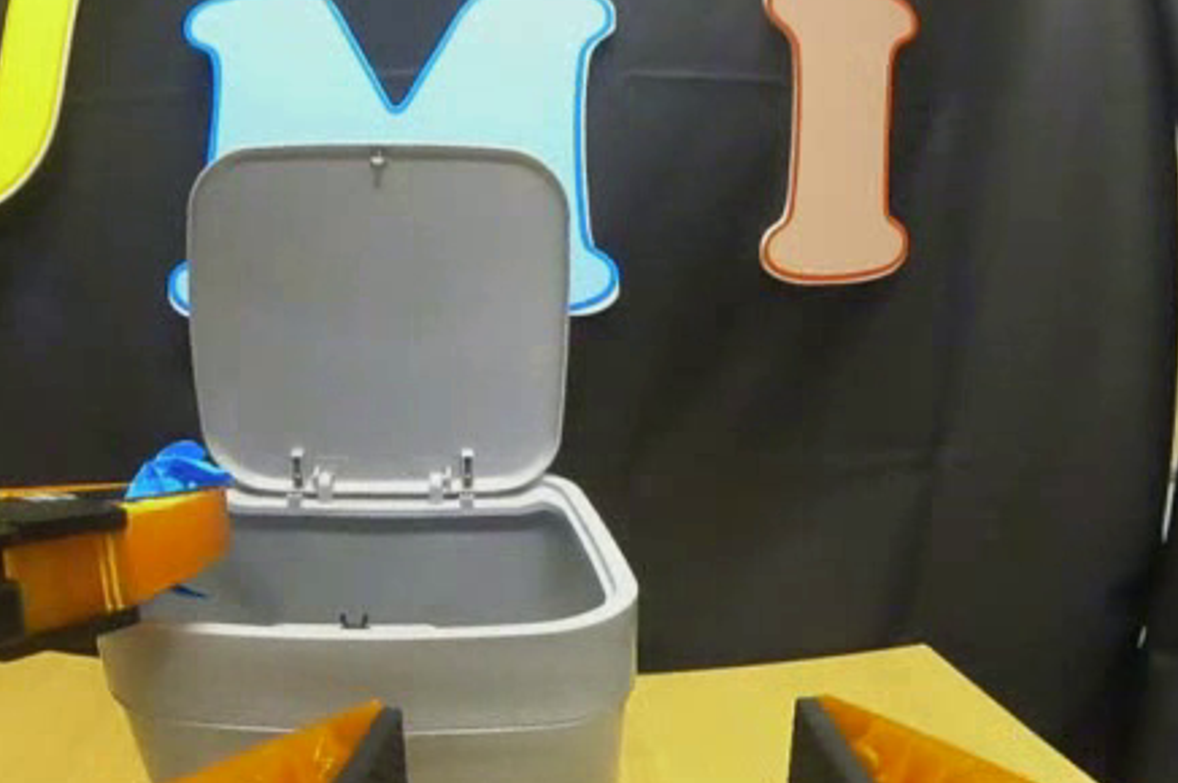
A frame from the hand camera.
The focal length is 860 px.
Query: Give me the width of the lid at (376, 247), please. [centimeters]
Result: Maybe 19 cm.
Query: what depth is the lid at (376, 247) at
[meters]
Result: Roughly 0.41 m.
